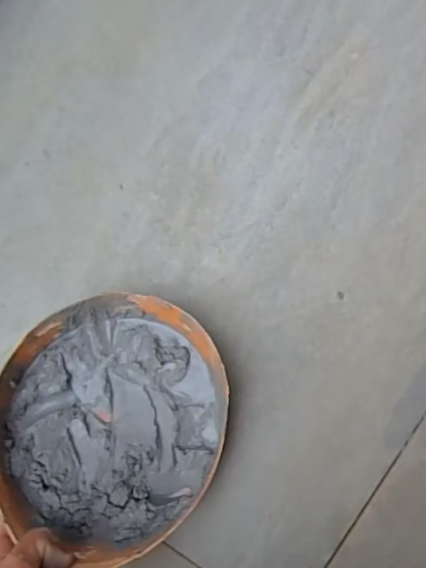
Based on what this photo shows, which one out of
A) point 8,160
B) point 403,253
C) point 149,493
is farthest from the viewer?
point 8,160

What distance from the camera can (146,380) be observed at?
424 millimetres

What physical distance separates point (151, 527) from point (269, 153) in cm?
31.2

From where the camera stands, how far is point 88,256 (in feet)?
1.484

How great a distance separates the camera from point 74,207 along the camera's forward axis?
460 mm

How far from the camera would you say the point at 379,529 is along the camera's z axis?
1.334ft

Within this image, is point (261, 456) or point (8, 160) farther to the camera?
point (8, 160)

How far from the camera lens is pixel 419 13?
1.457 feet

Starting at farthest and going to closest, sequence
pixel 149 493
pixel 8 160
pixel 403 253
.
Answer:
pixel 8 160 → pixel 403 253 → pixel 149 493

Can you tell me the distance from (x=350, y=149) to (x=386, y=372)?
0.612 feet

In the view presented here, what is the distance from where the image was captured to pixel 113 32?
18.47 inches

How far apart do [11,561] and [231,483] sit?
0.174m

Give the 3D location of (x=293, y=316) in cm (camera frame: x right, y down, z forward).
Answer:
(6.7, 2.7, 43.3)

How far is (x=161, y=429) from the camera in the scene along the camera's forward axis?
1.345 feet

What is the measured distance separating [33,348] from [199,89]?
0.257 m

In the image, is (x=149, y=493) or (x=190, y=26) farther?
(x=190, y=26)

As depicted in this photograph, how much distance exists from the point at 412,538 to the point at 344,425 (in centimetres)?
10.2

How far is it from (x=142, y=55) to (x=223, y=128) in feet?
0.316

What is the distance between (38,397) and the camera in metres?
0.413

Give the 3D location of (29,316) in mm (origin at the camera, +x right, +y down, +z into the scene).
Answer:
(-159, 29, 456)

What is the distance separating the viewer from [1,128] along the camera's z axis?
0.482 metres

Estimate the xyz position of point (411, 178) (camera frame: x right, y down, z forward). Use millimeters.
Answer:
(163, -87, 432)
